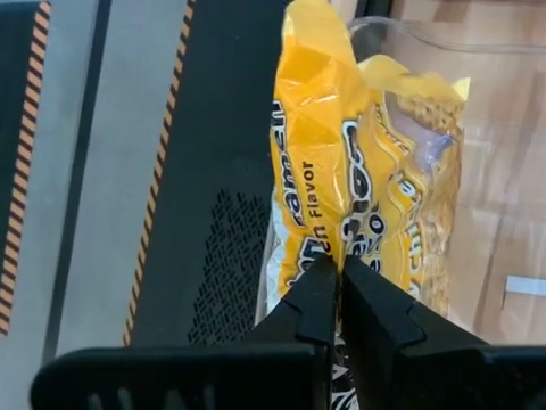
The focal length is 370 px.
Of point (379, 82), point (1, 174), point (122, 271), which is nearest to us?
point (379, 82)

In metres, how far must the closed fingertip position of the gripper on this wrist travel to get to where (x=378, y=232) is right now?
0.019

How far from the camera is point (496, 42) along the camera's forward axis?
0.748ft

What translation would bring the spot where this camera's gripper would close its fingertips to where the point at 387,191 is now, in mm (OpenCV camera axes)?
(17, -24, 6)

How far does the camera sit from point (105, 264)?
1.332 meters

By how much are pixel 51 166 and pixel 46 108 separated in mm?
252

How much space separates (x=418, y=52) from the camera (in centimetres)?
25.2

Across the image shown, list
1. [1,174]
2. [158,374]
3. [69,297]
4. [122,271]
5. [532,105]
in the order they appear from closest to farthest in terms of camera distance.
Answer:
1. [158,374]
2. [532,105]
3. [122,271]
4. [69,297]
5. [1,174]

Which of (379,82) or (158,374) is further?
(379,82)

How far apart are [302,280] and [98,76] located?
62.38 inches

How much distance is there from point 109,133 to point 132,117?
12.1 cm

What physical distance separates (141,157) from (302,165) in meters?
1.287

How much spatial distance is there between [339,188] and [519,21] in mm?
219

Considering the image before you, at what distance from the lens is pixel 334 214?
0.325 feet

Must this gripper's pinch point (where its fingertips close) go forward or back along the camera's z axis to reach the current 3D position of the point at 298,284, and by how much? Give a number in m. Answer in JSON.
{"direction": "back", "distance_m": 0.024}

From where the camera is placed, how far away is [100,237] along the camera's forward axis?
135.5 centimetres

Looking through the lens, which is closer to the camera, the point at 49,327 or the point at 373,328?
the point at 373,328

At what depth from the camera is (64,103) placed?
153.2cm

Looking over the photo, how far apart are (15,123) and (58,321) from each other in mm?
818

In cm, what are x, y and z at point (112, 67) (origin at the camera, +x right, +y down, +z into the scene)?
(-59.4, -50.9, 141.5)

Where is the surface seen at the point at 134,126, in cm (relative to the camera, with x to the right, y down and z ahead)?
(-47.8, -27.1, 132.4)

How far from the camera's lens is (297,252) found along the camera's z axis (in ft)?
0.349

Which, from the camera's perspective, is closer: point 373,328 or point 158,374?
point 158,374

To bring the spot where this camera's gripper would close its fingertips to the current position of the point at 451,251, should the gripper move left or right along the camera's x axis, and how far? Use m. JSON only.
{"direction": "right", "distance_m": 0.099}

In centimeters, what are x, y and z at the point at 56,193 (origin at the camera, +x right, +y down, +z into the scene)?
(-84.6, -4.6, 150.8)

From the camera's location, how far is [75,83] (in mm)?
1506

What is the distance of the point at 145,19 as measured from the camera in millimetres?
1369
